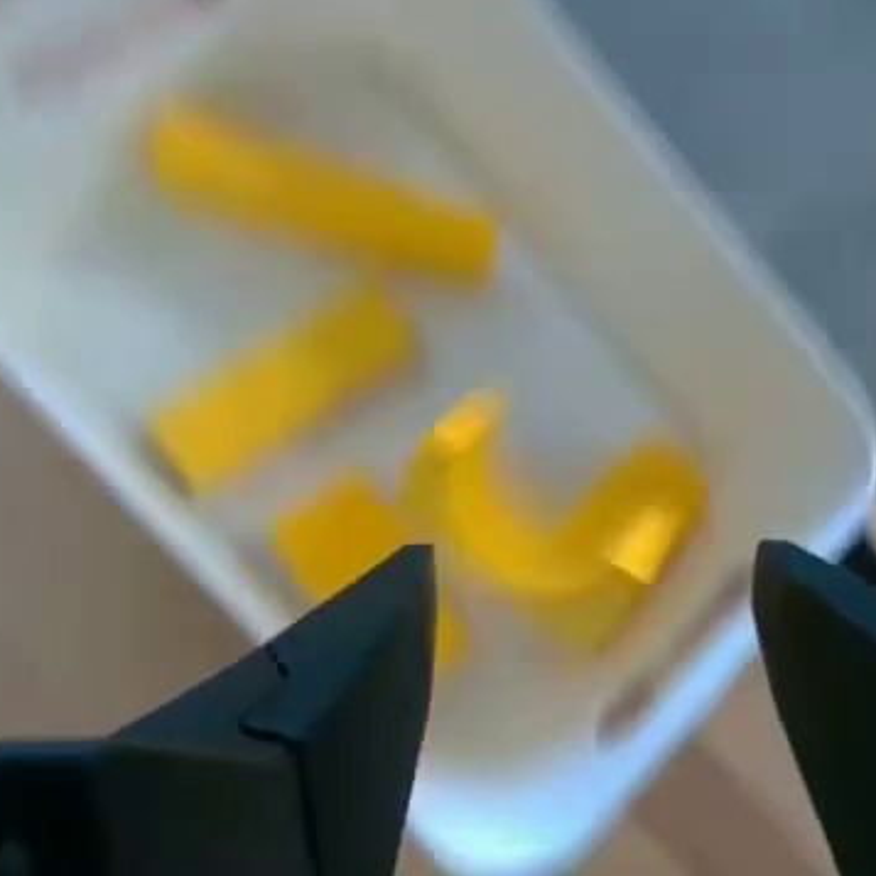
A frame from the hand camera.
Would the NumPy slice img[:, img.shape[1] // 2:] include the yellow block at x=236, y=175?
No
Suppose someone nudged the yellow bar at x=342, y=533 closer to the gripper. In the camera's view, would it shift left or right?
Right
